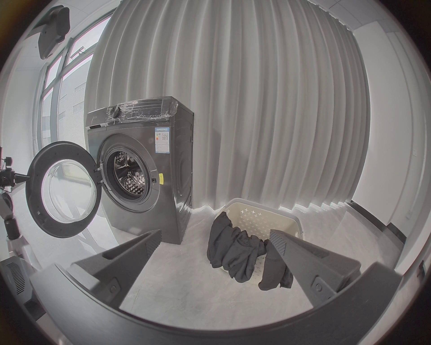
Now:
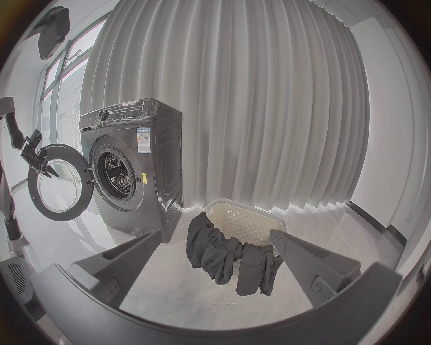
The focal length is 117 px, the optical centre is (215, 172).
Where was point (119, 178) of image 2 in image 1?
[127, 178]
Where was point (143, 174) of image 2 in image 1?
[160, 174]
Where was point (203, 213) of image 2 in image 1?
[224, 213]
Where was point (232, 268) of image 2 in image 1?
[254, 265]
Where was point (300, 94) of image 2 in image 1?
[306, 98]
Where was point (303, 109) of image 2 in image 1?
[309, 112]
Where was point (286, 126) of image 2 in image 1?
[294, 128]
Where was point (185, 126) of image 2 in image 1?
[197, 126]
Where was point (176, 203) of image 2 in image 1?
[187, 203]
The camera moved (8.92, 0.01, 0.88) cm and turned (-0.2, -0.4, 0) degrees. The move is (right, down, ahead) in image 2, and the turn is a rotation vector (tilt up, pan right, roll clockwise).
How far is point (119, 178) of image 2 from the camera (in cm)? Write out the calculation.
In image 1: (127, 178)
Lens distortion: too large to triangulate
Depth ≈ 72.1 cm
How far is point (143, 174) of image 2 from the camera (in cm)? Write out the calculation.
In image 1: (160, 174)
Lens distortion: too large to triangulate
Depth ≈ 49.3 cm
